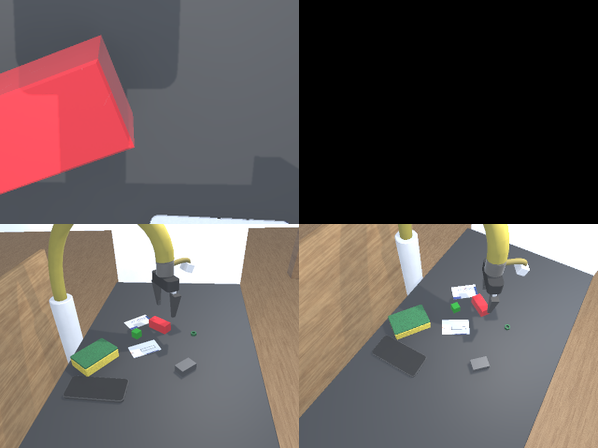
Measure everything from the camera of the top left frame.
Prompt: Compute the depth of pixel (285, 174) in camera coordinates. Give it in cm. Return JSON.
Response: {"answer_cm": 21.5}

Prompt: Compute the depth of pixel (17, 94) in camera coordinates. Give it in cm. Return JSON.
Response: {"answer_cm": 16.8}

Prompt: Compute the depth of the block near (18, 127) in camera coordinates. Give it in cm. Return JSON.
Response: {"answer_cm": 17.2}

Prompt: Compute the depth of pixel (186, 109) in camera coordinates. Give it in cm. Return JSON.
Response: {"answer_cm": 20.4}

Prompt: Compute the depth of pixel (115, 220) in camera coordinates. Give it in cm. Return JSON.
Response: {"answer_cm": 21.9}

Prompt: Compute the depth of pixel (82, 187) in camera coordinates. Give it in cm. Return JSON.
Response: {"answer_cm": 21.4}

